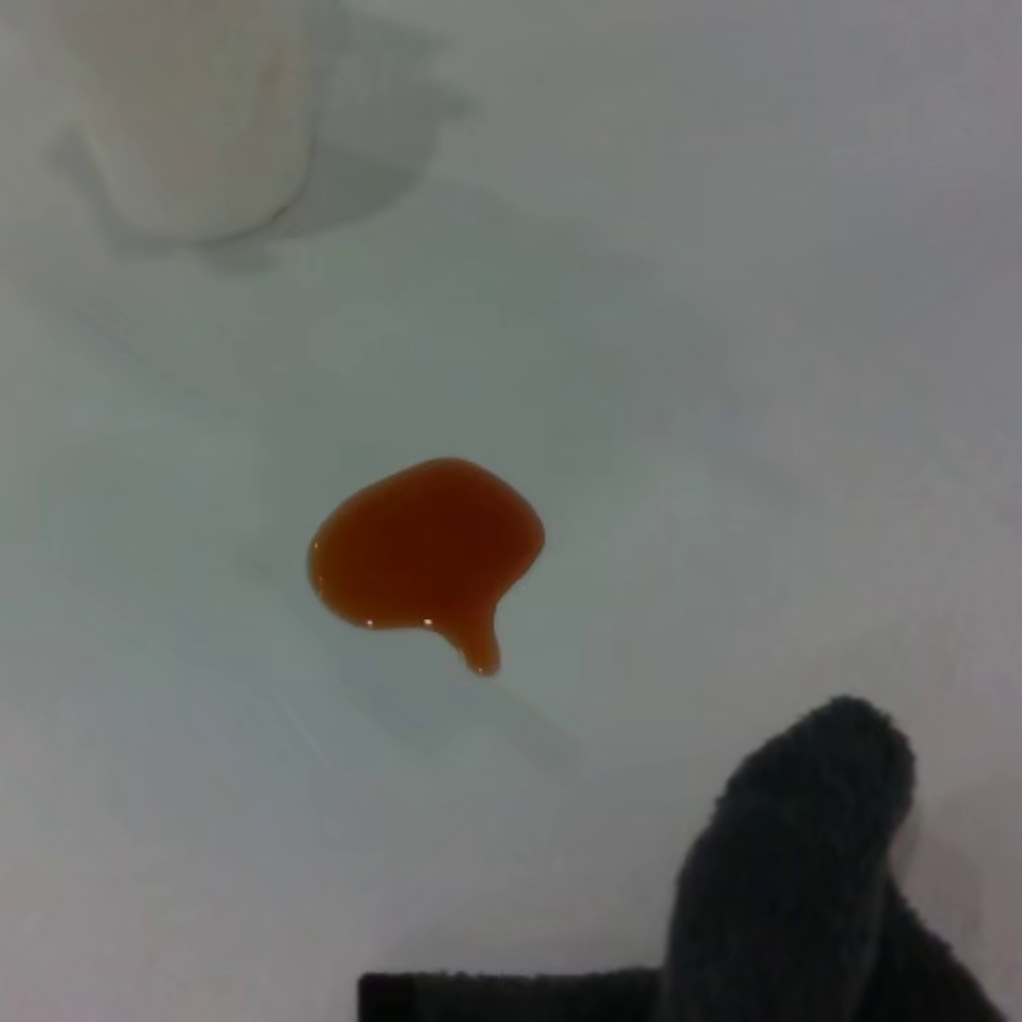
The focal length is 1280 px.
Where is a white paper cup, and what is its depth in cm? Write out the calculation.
Position in the image: (192, 86)
Edge pixels: (81, 120), (311, 120)
Size in pixels = 311 - 81 = 230 px
True size ≈ 5.7 cm
Distance from the camera = focal length · true size / size in pixels = 1280 · 5.7 / 230 = 31.7 cm
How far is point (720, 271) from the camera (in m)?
0.309
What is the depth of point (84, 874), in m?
0.235
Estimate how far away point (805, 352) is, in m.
0.291
